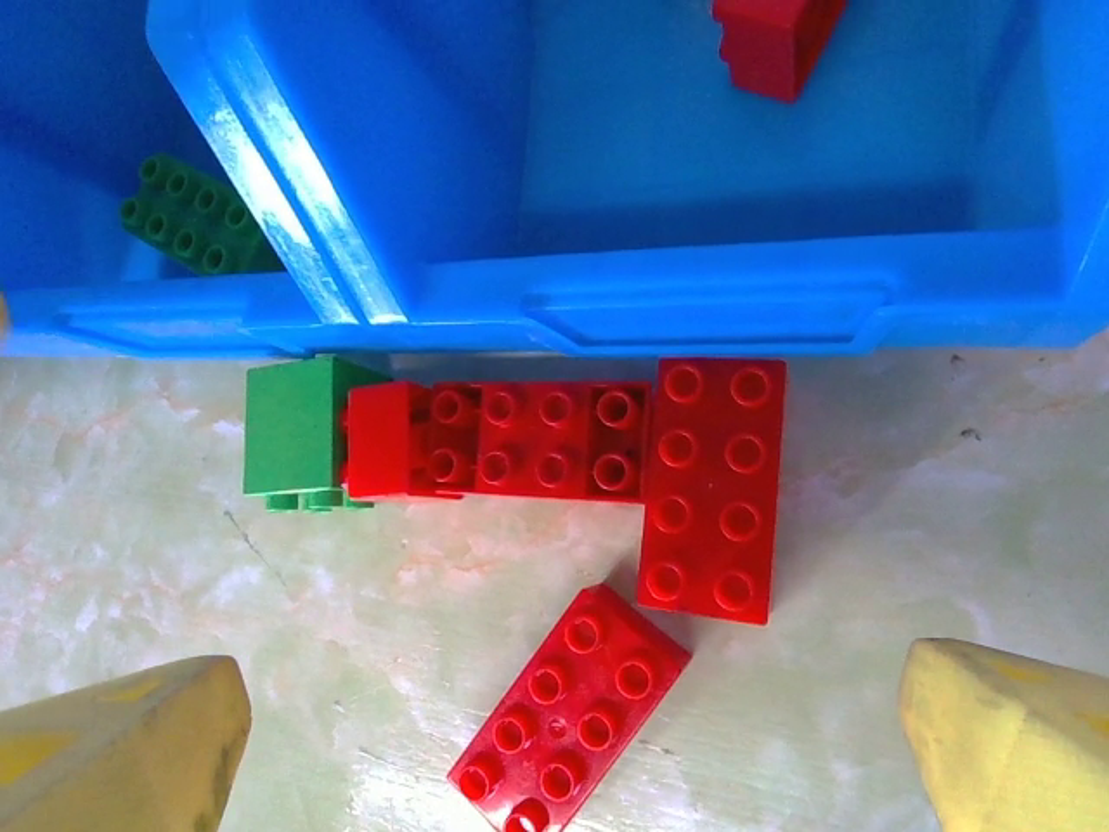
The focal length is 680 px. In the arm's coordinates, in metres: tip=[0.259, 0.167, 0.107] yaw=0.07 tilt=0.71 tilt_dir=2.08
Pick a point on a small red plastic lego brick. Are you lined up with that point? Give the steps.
Small red plastic lego brick: at (607, 666)
Going straight down, the gripper lands at: (678, 623)
Error right in the image ≈ -0.018 m
Error up in the image ≈ -0.011 m
Image right, in the arm's axes = (cos(yaw), sin(yaw)) = (cos(0.07), sin(0.07)) = (0.998, 0.070)
Image up, in the arm's axes = (-sin(yaw), cos(yaw)) = (-0.070, 0.998)
Move = error right * image right + error up * image up = -0.018 * (0.998, 0.070) + (-0.011) * (-0.070, 0.998) = (-0.017, -0.012) m
New position = tip + move = (0.259, 0.167) + (-0.017, -0.012) = (0.242, 0.155) m
Length of the move = sqrt((-0.017)^2 + (-0.012)^2) = 0.021 m
Lined up (within 0.02 m)? 0.021 >= 0.02, so no
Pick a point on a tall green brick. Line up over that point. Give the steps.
Tall green brick: at (298, 397)
Going straight down, the gripper lands at: (678, 623)
Error right in the image ≈ -0.104 m
Error up in the image ≈ 0.062 m
Image right, in the arm's axes = (cos(yaw), sin(yaw)) = (cos(0.07), sin(0.07)) = (0.998, 0.070)
Image up, in the arm's axes = (-sin(yaw), cos(yaw)) = (-0.070, 0.998)
Move = error right * image right + error up * image up = -0.104 * (0.998, 0.070) + 0.062 * (-0.070, 0.998) = (-0.108, 0.055) m
New position = tip + move = (0.259, 0.167) + (-0.108, 0.055) = (0.151, 0.222) m
Length of the move = sqrt((-0.108)^2 + 0.055^2) = 0.121 m
Already lined up (within 0.02 m)? 0.121 >= 0.02, so no
